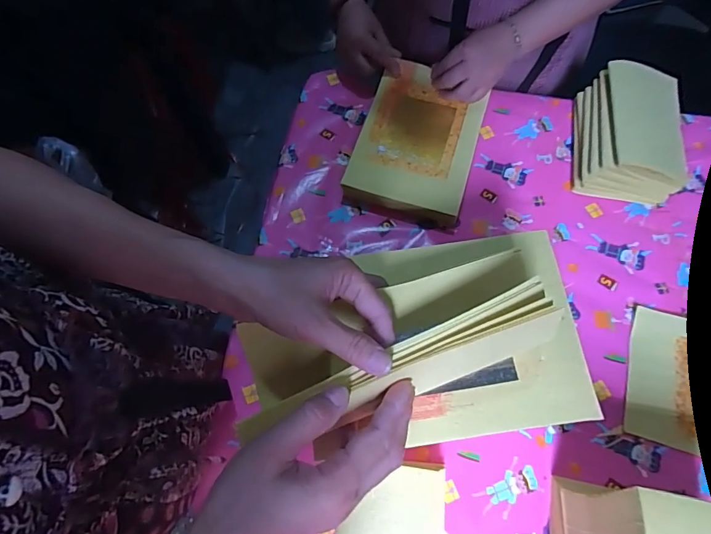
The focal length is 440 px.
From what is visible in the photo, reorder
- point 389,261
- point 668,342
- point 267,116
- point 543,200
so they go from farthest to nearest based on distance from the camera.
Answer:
point 267,116, point 543,200, point 668,342, point 389,261

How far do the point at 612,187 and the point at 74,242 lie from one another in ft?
2.021

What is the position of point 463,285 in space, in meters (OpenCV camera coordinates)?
(0.086, 0.014, 0.350)

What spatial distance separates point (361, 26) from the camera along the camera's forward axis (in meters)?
0.634

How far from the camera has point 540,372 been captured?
1.173ft

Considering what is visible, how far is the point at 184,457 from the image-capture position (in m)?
0.389

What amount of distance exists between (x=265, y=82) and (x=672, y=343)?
1.529 metres

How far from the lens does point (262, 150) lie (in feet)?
5.332

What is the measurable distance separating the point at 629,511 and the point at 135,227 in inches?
17.44

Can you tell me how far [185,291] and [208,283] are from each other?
0.093ft

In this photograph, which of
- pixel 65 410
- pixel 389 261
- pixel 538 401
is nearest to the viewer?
pixel 65 410

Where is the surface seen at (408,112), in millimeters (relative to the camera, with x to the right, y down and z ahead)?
(78, -225, 644)

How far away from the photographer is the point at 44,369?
0.770ft

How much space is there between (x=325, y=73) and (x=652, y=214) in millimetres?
529

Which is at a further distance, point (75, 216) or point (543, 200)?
point (543, 200)

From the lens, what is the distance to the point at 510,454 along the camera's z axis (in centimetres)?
51.5

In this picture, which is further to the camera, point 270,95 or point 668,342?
point 270,95

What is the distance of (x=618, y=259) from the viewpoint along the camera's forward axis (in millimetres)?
593

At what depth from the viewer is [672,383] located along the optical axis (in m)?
0.536

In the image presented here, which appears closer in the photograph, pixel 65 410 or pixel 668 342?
pixel 65 410

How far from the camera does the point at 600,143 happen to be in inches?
23.33

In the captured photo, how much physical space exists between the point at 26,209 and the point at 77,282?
71mm

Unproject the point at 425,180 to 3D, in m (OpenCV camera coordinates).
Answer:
(0.095, -0.118, 0.602)
